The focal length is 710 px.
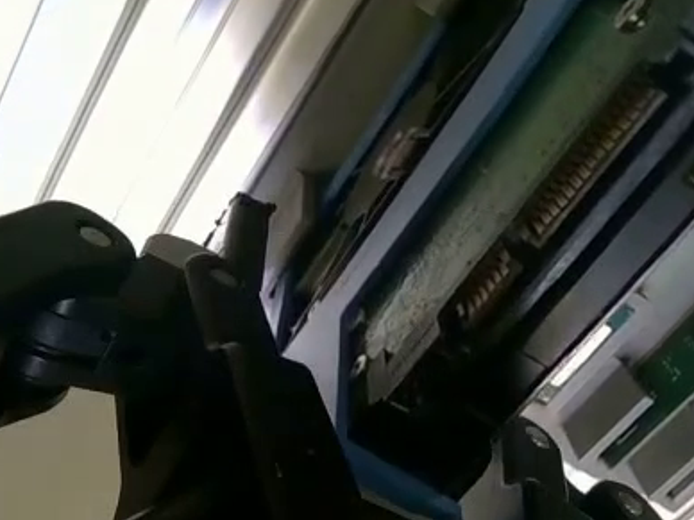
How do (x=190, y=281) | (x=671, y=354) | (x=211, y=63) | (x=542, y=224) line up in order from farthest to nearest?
(x=671, y=354) > (x=211, y=63) > (x=190, y=281) > (x=542, y=224)

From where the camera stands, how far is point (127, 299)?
0.341 feet

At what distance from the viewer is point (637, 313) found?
252 mm

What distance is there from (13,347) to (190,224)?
0.505 feet

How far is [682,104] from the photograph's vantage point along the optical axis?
8.0 centimetres

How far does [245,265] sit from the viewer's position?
125 millimetres

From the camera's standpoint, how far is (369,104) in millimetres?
224

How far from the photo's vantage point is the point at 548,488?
0.105 m

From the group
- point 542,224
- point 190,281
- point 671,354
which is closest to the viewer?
point 542,224

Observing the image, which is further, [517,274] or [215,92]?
[215,92]

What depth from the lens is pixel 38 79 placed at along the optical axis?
222mm

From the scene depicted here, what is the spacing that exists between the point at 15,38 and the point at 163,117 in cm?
5.0

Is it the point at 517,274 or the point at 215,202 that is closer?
the point at 517,274

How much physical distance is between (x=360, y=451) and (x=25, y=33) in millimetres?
179

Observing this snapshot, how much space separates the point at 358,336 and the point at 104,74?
0.144m

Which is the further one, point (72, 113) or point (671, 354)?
point (671, 354)

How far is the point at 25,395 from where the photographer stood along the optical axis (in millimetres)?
94

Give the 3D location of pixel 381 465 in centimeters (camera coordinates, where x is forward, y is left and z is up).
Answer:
(10.5, -0.5, -3.1)

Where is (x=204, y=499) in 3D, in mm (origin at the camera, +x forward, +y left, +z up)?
(78, 16, -27)

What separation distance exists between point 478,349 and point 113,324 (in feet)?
0.169

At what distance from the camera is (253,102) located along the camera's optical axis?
227 mm

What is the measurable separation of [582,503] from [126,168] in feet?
0.588

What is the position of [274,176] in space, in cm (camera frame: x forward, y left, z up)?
(23.4, 2.4, 2.7)
